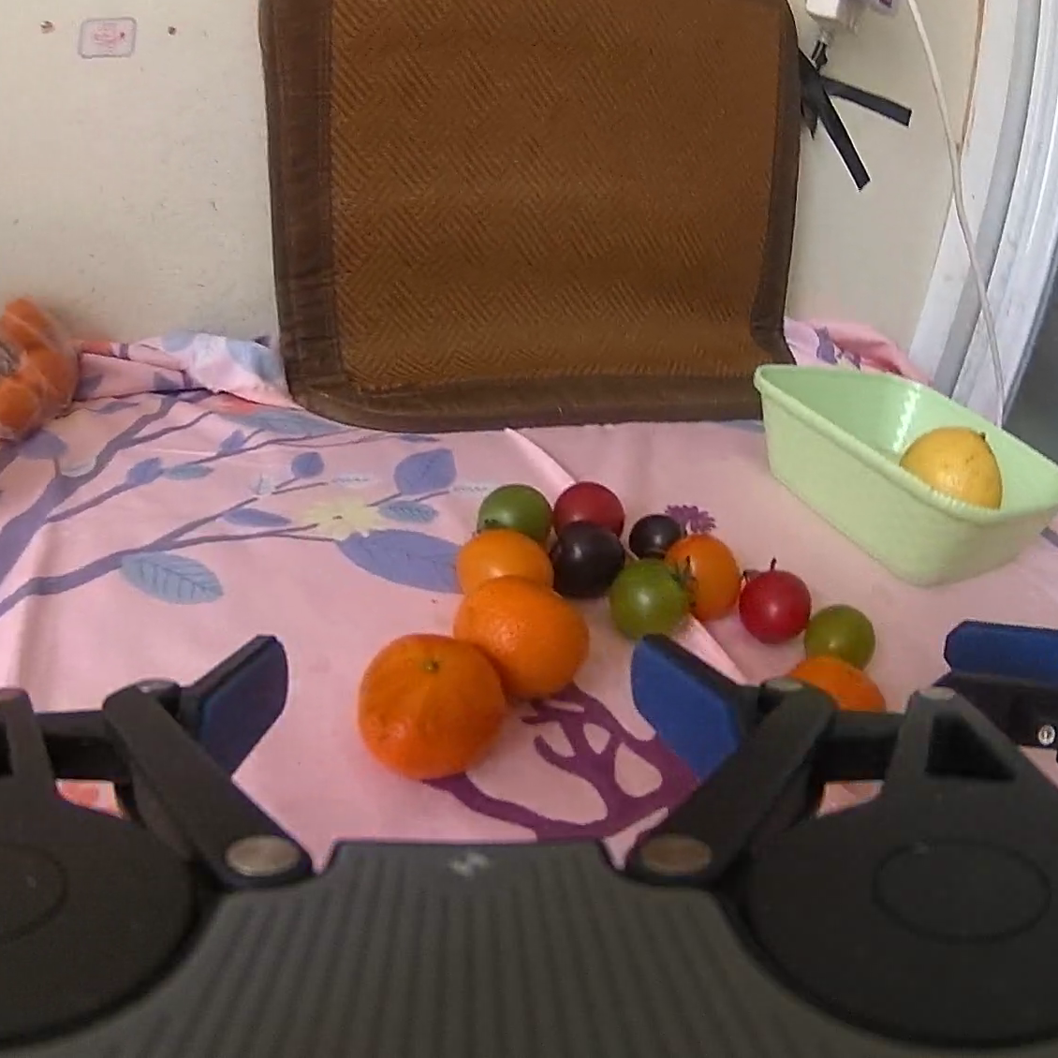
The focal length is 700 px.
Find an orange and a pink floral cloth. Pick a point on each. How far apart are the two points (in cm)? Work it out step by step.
Orange: pixel (433, 705), depth ≈ 16.8 cm
Pink floral cloth: pixel (188, 514), depth ≈ 27.6 cm
Difference across the image ≈ 11.7 cm
Depth difference = 27.6 − 16.8 = 10.8 cm
Total distance = √(difference across the image² + depth difference²) = √(11.7² + 10.8²) = 15.9 cm
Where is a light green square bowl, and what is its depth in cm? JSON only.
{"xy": [943, 540], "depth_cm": 26.1}
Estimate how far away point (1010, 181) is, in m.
0.499
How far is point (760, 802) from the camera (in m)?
0.067
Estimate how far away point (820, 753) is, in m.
0.085
